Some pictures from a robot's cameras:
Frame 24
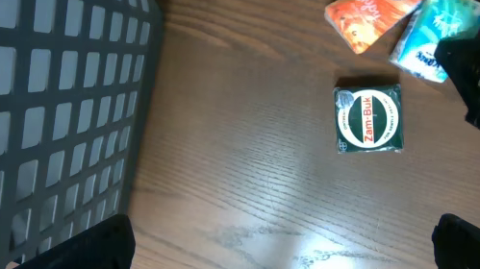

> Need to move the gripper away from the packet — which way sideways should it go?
Left.
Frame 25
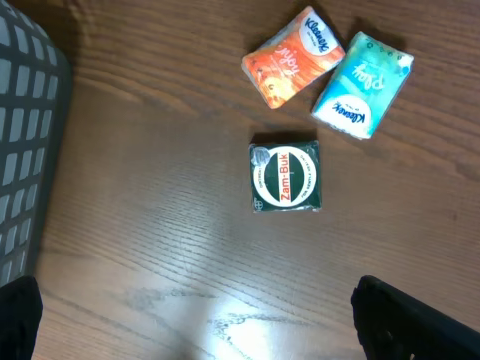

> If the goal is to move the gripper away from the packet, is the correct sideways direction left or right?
Left.
